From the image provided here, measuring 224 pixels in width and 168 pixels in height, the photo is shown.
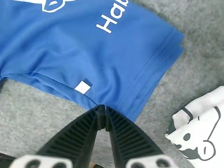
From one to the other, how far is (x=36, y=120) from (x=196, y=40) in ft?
0.84

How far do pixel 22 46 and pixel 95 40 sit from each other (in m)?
0.09

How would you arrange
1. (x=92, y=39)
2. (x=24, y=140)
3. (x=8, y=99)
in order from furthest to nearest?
1. (x=24, y=140)
2. (x=8, y=99)
3. (x=92, y=39)

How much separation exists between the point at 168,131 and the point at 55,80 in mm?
169

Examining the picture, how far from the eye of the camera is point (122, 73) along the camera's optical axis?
0.708 ft

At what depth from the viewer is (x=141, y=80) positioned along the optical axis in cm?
21.9

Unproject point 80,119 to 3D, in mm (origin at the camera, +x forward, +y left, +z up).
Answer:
(109, 24, -24)

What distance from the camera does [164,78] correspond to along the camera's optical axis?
0.725 ft

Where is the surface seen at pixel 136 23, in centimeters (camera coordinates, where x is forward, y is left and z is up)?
(18.8, -2.6, 7.2)

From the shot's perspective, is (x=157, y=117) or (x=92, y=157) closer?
(x=157, y=117)

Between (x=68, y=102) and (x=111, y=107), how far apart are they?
2.61 inches

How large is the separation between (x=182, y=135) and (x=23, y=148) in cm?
25.6

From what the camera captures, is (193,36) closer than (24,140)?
Yes

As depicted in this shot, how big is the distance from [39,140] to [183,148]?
0.22 m

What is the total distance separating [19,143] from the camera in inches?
10.42

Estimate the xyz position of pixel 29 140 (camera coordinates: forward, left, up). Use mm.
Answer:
(262, 141, -93)

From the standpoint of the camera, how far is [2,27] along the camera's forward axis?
189mm

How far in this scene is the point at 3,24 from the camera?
0.617 ft

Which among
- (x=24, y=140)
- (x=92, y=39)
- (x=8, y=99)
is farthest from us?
(x=24, y=140)

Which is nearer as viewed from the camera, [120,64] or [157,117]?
[120,64]

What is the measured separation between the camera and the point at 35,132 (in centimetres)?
25.6

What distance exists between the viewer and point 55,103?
237 millimetres

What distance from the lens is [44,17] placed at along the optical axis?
18.2 cm
